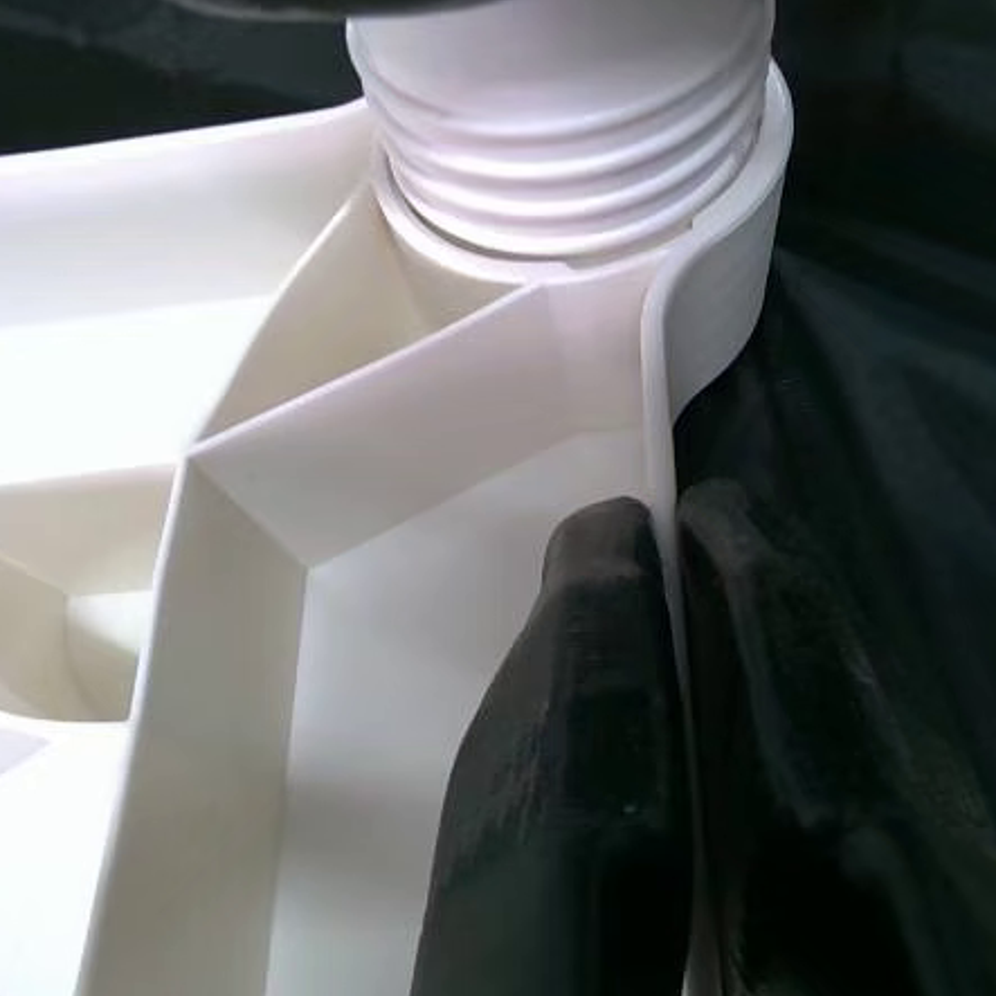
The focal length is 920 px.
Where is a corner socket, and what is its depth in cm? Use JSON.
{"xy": [585, 140], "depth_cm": 9.9}
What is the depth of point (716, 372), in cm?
15.2
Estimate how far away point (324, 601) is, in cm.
13.9
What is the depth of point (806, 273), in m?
0.15
